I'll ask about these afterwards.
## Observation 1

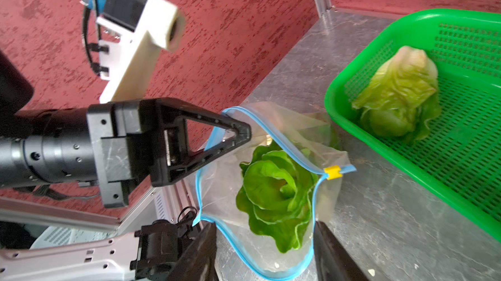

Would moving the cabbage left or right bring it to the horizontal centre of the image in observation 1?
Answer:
Left.
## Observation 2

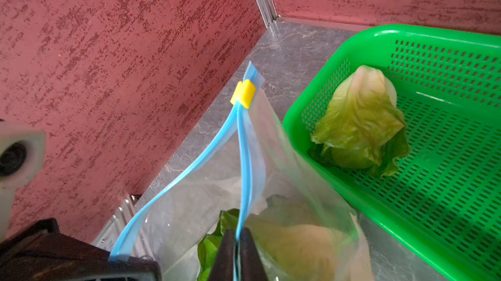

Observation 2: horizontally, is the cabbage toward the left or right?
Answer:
Right.
